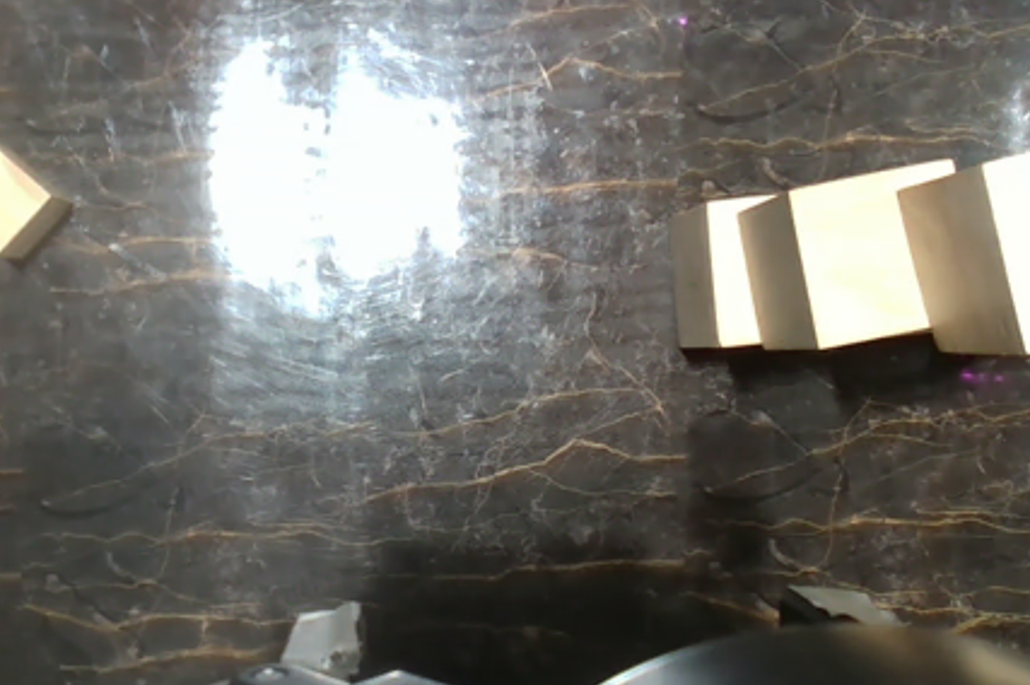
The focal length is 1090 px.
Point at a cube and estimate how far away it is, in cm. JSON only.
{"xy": [828, 254], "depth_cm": 32.6}
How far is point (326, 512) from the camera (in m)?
0.426
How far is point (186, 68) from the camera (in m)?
0.422
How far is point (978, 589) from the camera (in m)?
0.425
